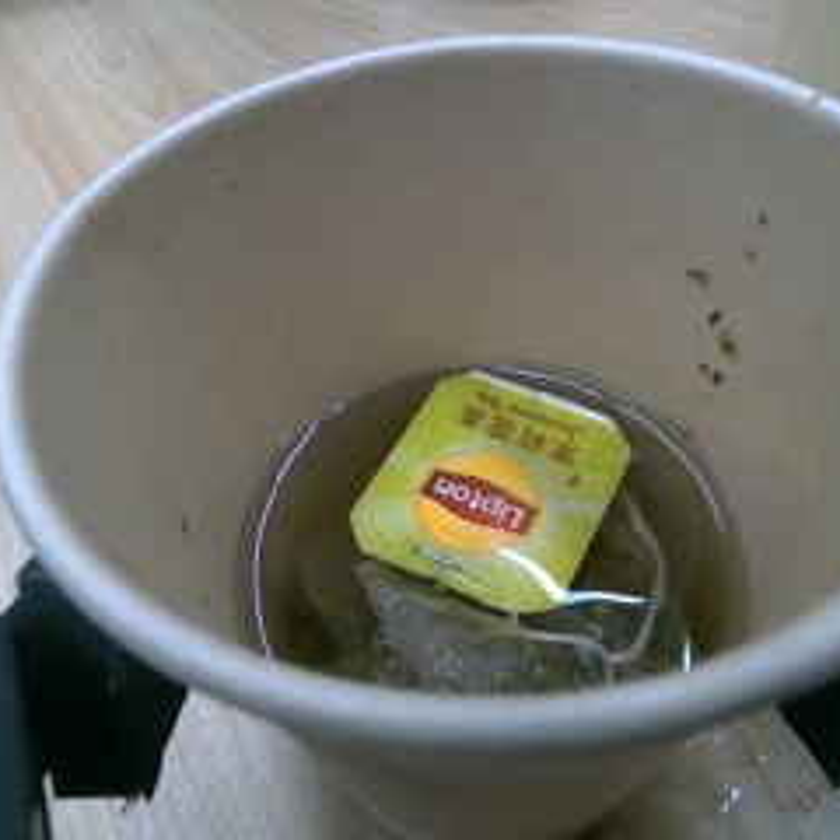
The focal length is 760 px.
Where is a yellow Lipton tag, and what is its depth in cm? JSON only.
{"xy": [481, 505], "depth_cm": 7.9}
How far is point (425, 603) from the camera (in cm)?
7.5
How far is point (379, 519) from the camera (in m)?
0.079
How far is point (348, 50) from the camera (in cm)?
27.2
